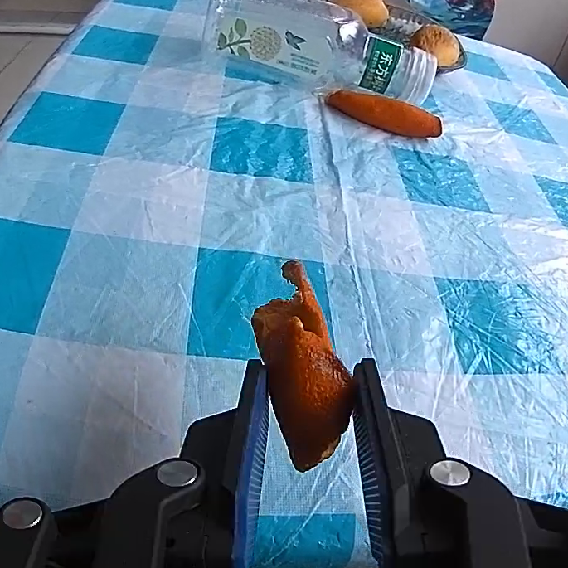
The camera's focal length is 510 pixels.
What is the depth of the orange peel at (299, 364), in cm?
11.5
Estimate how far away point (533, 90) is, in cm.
45.6
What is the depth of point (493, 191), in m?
0.301
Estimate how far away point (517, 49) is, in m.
1.340
